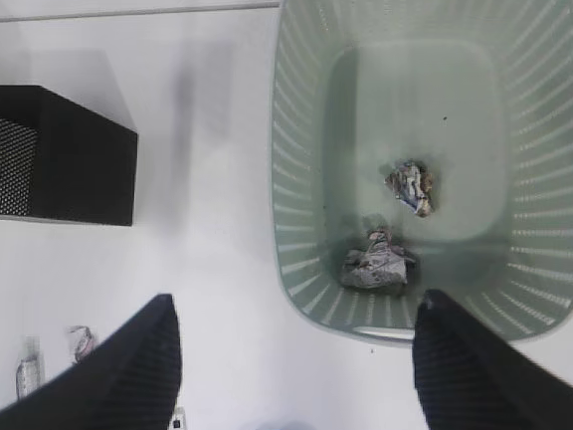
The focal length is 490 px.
Compute the depth of point (177, 178) in camera coordinates. Tell me briefly.
36.4 centimetres.
Tell me the distance from the viewpoint to point (393, 294). Tell me briefly.
Around 32.0 centimetres.
Depth order question: does point (37, 26) come after point (91, 129) going away from the camera? Yes or no?
yes
depth of point (199, 73)
Answer in a sentence.
Its depth is about 36.8 centimetres.
